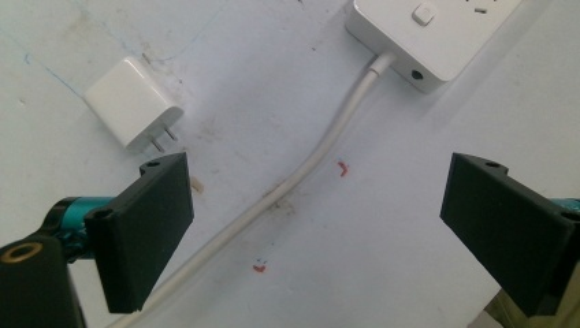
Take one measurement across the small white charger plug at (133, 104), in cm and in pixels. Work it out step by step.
Real span: about 4.4 cm
Edge pixels: (108, 128), (156, 85)
Span in pixels = sqrt((156 - 108)^2 + (128 - 85)^2) = 64 px
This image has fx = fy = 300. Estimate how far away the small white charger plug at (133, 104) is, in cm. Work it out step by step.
Distance = focal length * real span / span in pixels = 300 * 4.4 / 64 = 20.6 cm
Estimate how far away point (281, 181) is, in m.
0.222
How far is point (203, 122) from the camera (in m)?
0.226
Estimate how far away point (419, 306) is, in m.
0.216
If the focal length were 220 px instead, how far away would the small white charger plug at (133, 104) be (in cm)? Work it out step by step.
Distance = focal length * real span / span in pixels = 220 * 4.4 / 64 = 15.1 cm
